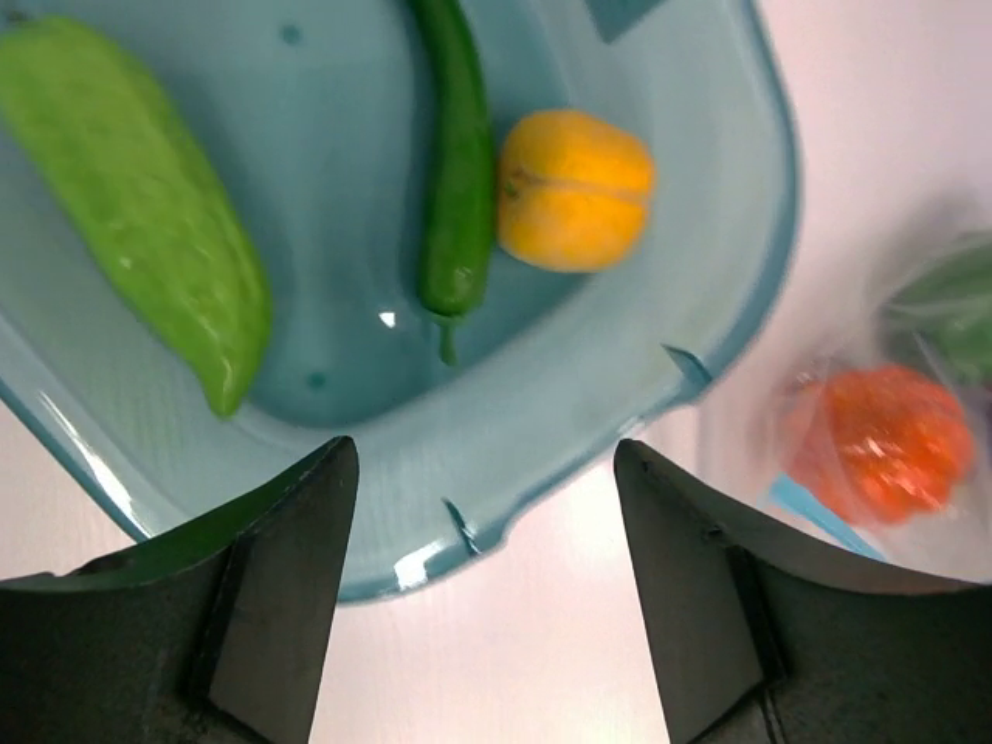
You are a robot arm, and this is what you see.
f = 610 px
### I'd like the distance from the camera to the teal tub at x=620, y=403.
8 inches from the camera.

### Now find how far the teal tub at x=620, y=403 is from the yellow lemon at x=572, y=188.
About 3 inches, straight-line.

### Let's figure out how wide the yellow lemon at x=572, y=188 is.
2 inches

